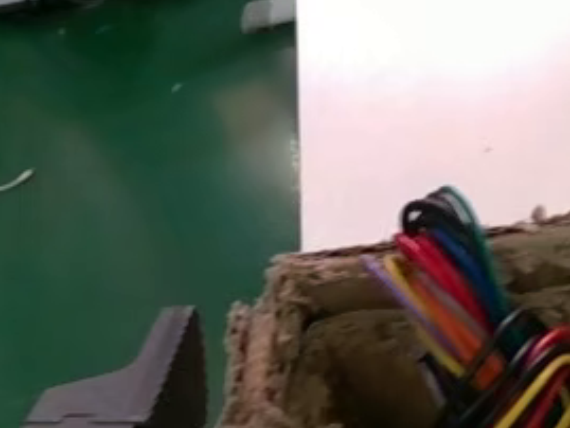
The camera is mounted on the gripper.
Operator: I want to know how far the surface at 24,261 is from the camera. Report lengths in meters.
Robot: That's 1.649m.
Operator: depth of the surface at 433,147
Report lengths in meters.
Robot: Close to 0.627m.
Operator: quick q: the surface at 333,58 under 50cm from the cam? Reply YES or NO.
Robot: NO
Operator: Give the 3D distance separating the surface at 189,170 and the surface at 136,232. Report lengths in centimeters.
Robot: That's roughly 14.7cm.
